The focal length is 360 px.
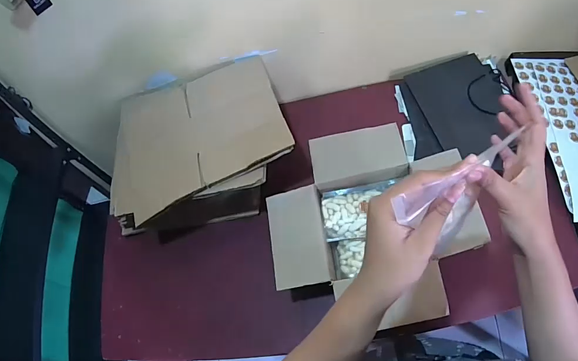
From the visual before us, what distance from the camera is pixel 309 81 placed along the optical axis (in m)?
0.917

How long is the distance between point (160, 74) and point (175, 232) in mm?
416

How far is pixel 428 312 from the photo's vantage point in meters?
0.535

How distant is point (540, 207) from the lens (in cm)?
27.3

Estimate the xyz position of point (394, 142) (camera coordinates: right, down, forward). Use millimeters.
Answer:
(215, -79, 713)

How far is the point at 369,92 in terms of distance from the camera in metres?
0.949

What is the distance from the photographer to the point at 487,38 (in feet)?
2.597

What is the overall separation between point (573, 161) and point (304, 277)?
2.157 feet

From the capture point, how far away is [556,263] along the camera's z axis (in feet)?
0.901

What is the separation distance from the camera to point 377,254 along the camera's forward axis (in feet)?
0.953

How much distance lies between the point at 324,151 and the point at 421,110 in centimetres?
29.0

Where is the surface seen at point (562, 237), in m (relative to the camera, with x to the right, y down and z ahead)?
(0.561, 0.120, 0.584)

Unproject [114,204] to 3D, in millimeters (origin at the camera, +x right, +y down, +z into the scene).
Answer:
(-431, 55, 808)

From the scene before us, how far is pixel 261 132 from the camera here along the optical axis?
0.753 metres

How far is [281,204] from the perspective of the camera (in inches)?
28.36
